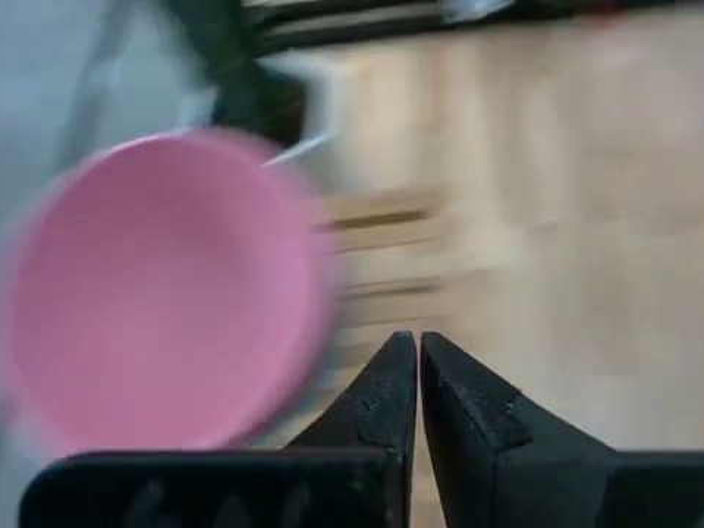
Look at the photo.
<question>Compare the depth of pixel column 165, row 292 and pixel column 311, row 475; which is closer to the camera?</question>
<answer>Pixel column 311, row 475, by the look of it.</answer>
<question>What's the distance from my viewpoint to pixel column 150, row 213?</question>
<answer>26.3 cm or so.</answer>
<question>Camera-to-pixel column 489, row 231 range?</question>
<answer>Somewhere near 48.6 cm.</answer>
